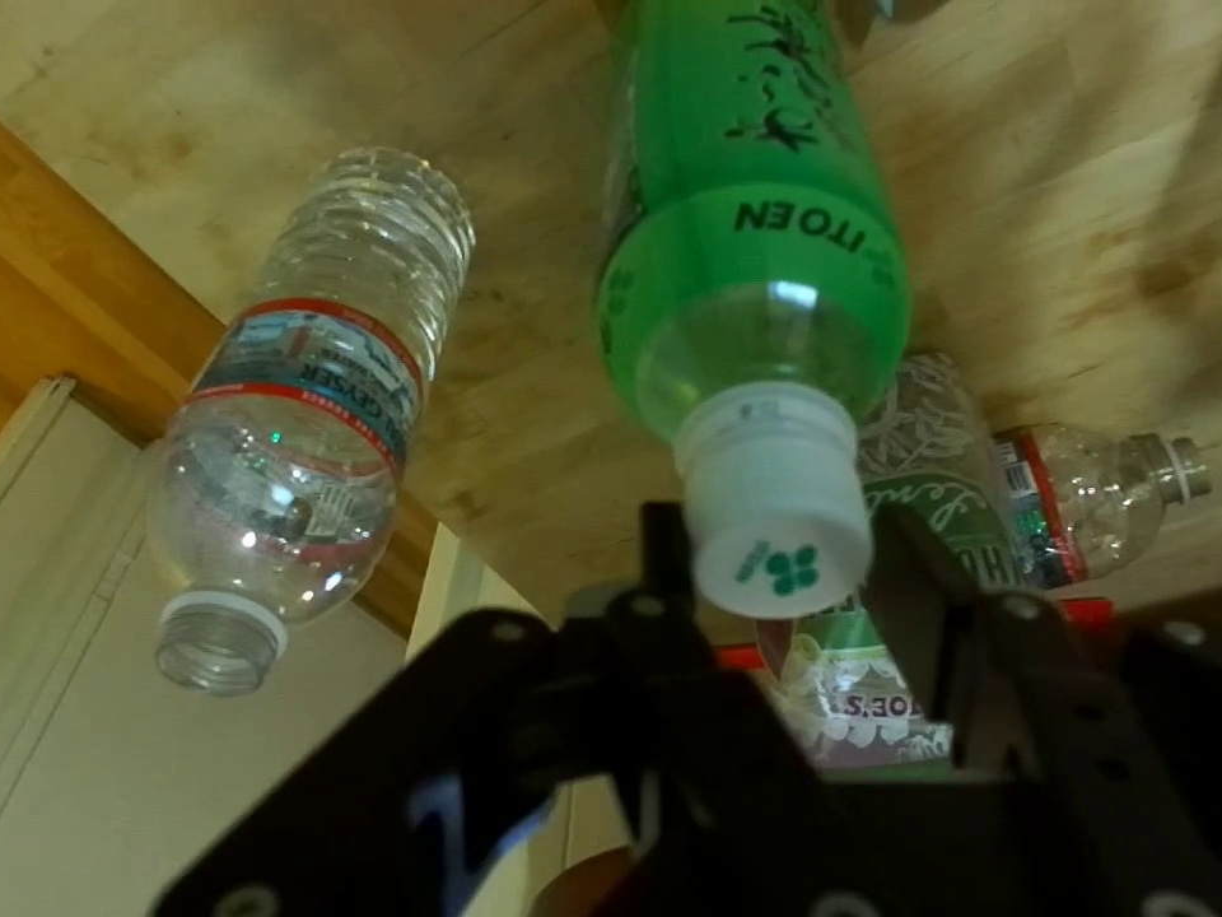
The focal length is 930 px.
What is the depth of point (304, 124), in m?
0.325
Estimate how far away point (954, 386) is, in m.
0.363
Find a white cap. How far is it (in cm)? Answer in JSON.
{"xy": [766, 441], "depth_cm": 15.3}
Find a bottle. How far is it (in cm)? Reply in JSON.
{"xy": [285, 443], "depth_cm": 23.2}
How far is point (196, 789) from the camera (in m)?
1.664
